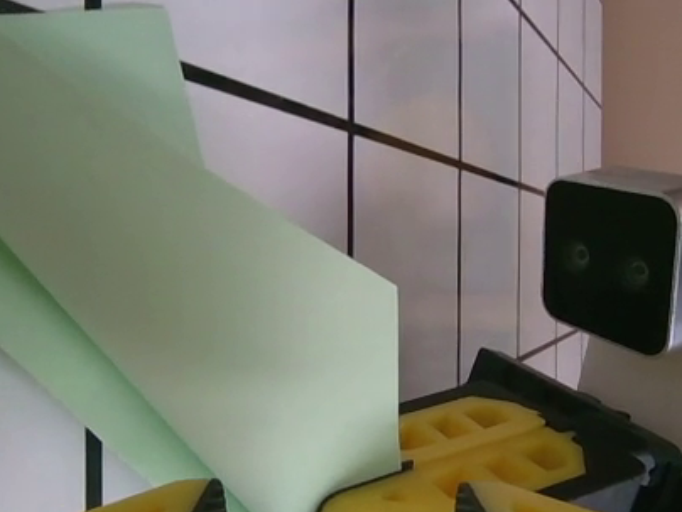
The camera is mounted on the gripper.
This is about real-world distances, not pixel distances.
* **est. distance the point at (166, 468) to the point at (676, 274):** 12 cm
* **the point at (208, 108)–the point at (559, 127) distance:** 38 cm
* **nearest pick (the point at (676, 274), the point at (465, 213)):** the point at (676, 274)
* **the point at (208, 108) depth (from camera):** 15 cm
* **foreground pick, the point at (676, 193) vs the point at (559, 127):** the point at (676, 193)
* **farthest of the point at (17, 117) and the point at (166, 468):** the point at (166, 468)
* **est. distance the point at (465, 213) to the point at (17, 117):** 23 cm
